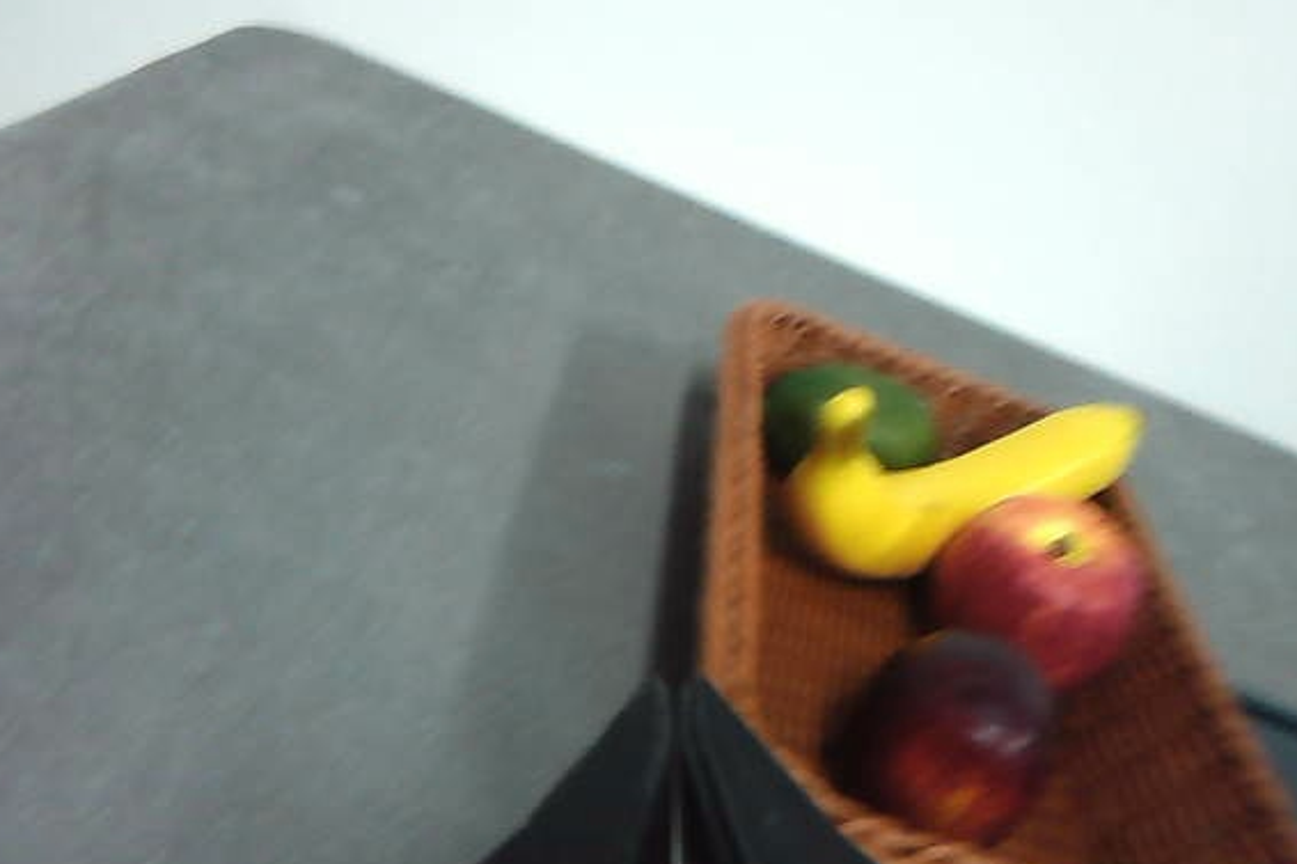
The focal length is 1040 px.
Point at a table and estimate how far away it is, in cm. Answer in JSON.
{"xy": [273, 551], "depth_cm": 32.4}
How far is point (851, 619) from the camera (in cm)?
40.2
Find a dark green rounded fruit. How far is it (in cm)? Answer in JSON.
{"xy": [899, 422], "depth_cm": 43.8}
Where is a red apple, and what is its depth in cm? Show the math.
Position in the image: (1036, 587)
Opposite edges: (975, 519), (1114, 658)
Apparent size = sqrt((1114 - 975)**2 + (658 - 519)**2) = 197 px
True size ~ 6.7 cm
Depth = focal length * true size / apparent size = 1040 * 6.7 / 197 = 35.4 cm
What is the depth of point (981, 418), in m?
0.488
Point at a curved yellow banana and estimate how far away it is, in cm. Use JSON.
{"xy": [945, 498], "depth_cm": 40.8}
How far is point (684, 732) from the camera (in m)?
0.118
